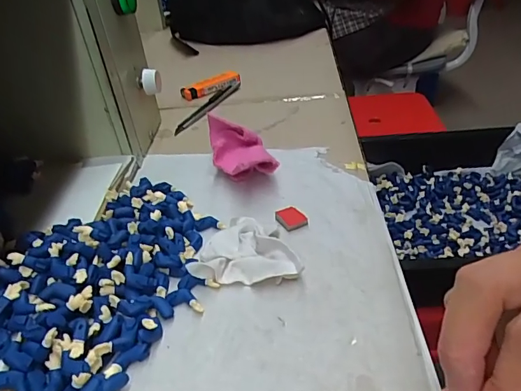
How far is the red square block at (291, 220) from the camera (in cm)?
35.8
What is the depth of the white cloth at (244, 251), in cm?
32.8
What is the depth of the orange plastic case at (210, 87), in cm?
59.1
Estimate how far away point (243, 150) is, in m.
0.397
